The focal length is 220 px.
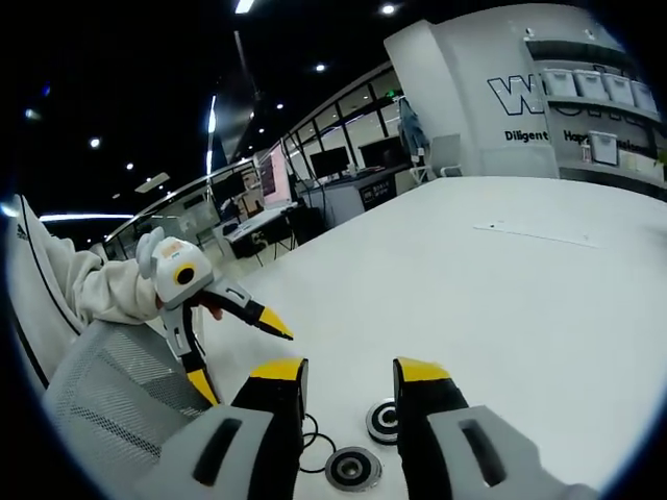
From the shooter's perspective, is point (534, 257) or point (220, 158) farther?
point (220, 158)

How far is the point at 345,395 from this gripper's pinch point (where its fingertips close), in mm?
104

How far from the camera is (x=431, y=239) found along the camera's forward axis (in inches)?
17.58

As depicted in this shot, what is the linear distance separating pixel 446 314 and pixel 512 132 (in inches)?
98.40

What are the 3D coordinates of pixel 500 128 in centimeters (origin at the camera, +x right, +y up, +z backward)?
(164.1, 133.6, -159.1)

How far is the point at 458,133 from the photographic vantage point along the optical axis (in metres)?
1.80

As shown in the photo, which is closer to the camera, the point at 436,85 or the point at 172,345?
the point at 172,345

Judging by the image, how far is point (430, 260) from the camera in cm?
37.0

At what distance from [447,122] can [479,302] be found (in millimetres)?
2328

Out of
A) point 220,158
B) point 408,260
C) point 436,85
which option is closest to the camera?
point 408,260

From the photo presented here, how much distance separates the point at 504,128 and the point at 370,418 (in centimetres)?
263.8

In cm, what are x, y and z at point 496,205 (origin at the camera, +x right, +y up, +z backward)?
(41.9, 13.8, -49.2)

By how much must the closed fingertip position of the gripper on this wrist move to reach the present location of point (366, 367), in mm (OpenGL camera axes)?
(20, -59, -93)

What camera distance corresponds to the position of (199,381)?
0.17 metres

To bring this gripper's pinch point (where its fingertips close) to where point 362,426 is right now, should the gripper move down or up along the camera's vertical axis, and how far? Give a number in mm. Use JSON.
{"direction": "down", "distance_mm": 91}

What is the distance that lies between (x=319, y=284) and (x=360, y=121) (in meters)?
4.14

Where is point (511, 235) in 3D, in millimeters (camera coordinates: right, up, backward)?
(329, 40, -344)

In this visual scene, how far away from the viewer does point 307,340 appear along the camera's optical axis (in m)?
0.29

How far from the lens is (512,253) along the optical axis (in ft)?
0.98

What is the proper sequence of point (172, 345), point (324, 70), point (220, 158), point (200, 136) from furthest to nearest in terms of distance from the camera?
1. point (220, 158)
2. point (200, 136)
3. point (324, 70)
4. point (172, 345)

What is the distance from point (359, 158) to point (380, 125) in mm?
905

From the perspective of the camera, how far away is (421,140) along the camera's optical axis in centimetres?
208.2

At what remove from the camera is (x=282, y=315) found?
36.3 cm

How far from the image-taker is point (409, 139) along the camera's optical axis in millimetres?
2115

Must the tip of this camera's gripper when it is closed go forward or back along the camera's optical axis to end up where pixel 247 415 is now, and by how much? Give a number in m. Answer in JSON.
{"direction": "back", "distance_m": 0.071}

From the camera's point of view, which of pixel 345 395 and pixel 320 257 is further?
pixel 320 257

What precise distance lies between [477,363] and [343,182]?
7.336 feet
